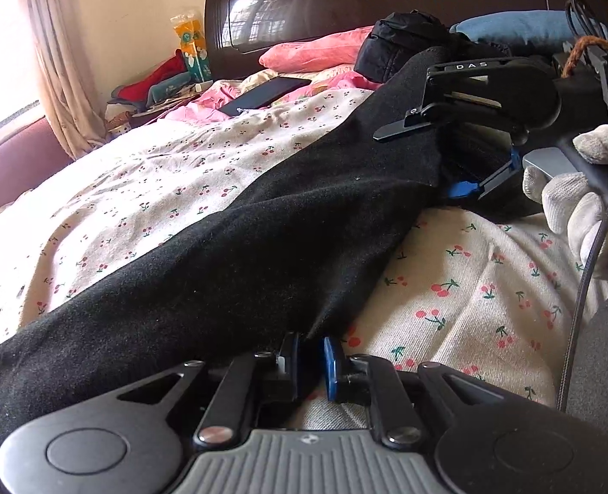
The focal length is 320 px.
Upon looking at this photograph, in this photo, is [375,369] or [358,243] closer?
[375,369]

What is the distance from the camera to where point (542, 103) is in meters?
0.145

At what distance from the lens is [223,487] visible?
42mm

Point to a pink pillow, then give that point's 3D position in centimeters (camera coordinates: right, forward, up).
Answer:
[315, 54], at (2.6, 64.8, 45.0)

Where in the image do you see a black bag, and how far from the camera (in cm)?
[400,40], 39.0 cm

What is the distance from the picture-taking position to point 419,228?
22.3 centimetres

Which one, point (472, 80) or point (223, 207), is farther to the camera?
point (223, 207)

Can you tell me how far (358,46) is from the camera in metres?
0.540

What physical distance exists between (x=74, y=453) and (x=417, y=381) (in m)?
0.090

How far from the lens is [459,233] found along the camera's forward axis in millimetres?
211

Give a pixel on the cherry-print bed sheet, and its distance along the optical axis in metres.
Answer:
(456,293), 0.173 metres

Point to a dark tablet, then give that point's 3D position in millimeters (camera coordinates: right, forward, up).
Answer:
(263, 96), at (-104, 755, 389)

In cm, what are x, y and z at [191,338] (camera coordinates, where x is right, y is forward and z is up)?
(-5.7, 14.9, -4.6)

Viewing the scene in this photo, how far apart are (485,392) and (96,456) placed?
0.094 meters

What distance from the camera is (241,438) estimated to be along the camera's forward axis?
0.191 ft

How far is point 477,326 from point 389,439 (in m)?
0.119

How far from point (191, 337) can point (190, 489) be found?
0.115 metres

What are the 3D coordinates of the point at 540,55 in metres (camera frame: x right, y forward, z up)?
(0.460, 0.410, 0.387)

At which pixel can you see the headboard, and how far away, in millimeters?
(392, 6), 730 millimeters

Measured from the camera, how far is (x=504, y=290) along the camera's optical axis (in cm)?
16.7

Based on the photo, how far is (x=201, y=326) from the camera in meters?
0.154

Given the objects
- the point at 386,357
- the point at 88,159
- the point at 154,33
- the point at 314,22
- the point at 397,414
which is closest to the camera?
the point at 397,414
